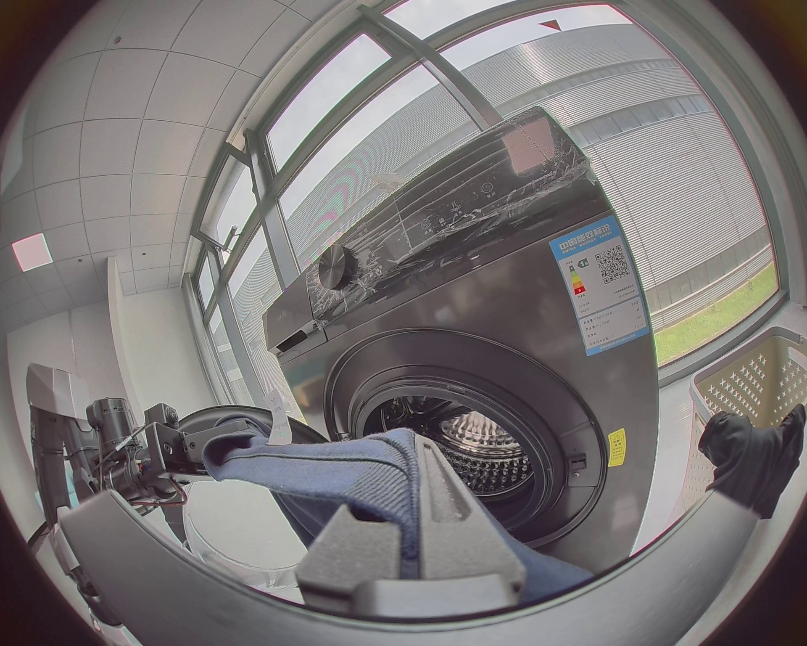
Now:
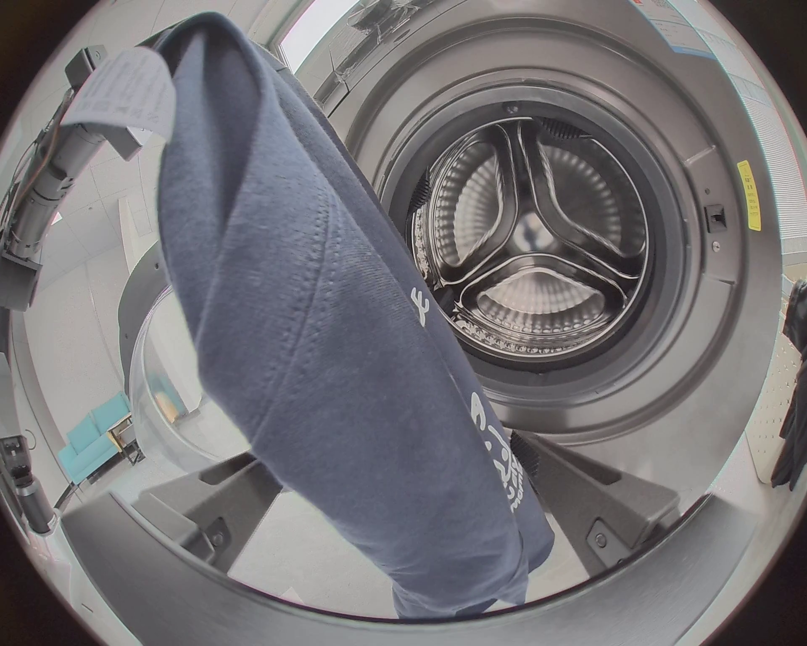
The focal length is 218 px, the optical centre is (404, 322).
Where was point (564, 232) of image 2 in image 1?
hidden
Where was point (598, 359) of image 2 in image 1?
[507, 509]
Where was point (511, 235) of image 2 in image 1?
hidden
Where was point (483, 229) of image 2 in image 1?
hidden
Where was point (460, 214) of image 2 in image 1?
hidden
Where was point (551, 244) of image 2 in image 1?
hidden
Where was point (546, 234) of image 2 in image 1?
hidden
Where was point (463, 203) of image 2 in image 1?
hidden
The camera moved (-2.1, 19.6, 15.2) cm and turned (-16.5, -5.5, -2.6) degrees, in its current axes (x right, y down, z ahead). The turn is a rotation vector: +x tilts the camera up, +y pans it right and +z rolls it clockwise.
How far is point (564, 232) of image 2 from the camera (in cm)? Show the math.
Same point in image 1: hidden, so can't triangulate
Depth by eye ~ 33.9 cm
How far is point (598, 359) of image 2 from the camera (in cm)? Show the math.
Same point in image 1: (507, 509)
Lens distortion: too large to triangulate
Depth by eye ~ 18.8 cm
